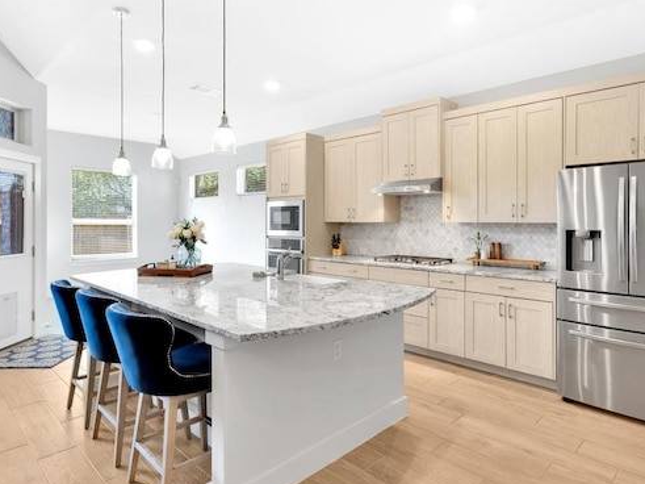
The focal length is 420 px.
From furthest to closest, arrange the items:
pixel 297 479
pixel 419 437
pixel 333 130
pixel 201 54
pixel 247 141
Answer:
pixel 247 141
pixel 333 130
pixel 201 54
pixel 419 437
pixel 297 479

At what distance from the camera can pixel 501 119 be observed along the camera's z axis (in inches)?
147

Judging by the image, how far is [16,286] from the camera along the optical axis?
4.76 metres

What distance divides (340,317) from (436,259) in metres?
2.91

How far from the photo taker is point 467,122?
157 inches

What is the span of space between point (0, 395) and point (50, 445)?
1181mm

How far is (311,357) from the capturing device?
2269mm

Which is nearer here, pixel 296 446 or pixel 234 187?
pixel 296 446

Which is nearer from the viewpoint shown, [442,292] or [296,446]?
[296,446]

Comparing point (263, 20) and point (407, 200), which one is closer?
point (263, 20)

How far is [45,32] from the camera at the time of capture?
4.08 metres

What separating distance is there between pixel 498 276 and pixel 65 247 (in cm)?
694

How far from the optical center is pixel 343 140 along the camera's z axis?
5204 millimetres

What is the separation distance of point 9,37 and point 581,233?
564 cm

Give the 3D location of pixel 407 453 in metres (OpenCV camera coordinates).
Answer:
(0.51, 1.25, 2.49)

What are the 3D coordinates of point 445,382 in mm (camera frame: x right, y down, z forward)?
(1067, 1204, 3606)

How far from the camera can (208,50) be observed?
165 inches

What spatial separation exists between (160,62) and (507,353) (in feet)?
14.8

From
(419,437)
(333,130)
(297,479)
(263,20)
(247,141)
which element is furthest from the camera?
(247,141)

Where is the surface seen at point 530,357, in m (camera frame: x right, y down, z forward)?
(1.72, 0.95, 3.44)

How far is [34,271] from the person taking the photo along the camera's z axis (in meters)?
5.01

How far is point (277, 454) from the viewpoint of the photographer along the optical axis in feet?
6.98

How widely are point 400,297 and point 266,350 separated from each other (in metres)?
0.79
